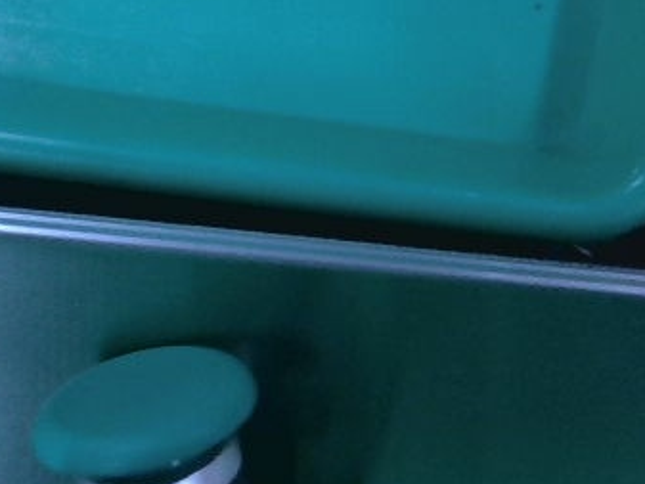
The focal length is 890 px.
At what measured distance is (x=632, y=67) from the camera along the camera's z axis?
0.219 meters

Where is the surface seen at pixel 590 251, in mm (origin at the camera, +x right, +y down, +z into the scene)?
(70, 3, 237)

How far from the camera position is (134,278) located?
0.166 m

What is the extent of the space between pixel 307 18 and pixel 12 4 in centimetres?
7.3

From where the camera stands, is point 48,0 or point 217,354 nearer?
point 217,354

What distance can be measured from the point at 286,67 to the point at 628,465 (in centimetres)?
12.3

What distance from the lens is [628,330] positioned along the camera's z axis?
0.172m

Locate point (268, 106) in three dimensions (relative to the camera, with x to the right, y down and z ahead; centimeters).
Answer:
(-1.4, -3.5, 22.8)

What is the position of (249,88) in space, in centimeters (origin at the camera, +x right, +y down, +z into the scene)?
(-1.9, -3.9, 22.7)

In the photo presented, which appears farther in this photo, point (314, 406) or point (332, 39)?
point (332, 39)

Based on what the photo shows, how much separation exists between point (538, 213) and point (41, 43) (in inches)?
5.09

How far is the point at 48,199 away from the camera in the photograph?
0.215 meters

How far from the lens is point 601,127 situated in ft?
0.734

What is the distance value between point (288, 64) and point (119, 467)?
0.120 meters

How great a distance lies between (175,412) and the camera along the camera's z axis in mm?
150

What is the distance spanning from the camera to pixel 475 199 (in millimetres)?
211

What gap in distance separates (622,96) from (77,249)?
0.136 m

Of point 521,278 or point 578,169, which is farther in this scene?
point 578,169

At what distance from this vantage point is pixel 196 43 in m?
0.225

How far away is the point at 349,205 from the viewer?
0.210 meters

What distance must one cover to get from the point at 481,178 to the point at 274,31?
63 mm
